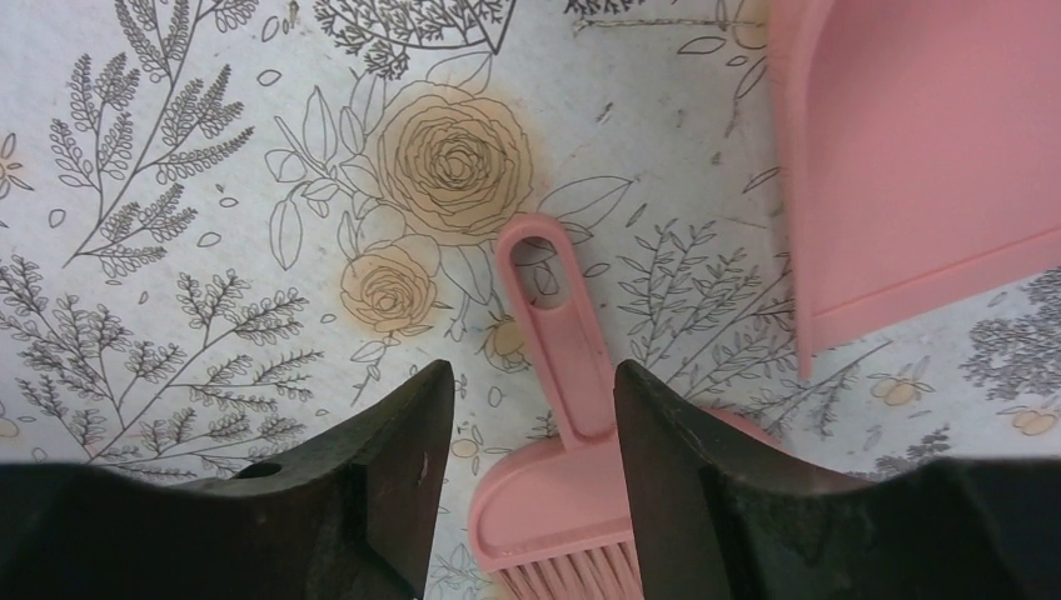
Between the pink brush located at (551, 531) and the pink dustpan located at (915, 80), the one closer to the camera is the pink dustpan.
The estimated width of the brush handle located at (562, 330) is 0.02 meters.
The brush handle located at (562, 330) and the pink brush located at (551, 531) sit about 0.09 meters from each other.
